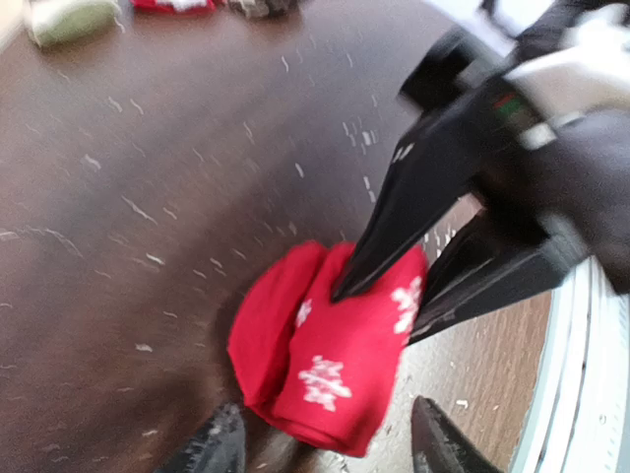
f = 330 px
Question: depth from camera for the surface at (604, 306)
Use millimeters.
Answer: 235 millimetres.

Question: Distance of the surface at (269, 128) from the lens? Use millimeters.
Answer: 191 millimetres.

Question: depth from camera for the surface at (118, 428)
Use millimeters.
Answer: 98 millimetres.

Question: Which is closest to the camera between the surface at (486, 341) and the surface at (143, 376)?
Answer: The surface at (143, 376).

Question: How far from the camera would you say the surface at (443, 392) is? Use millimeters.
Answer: 150 millimetres.

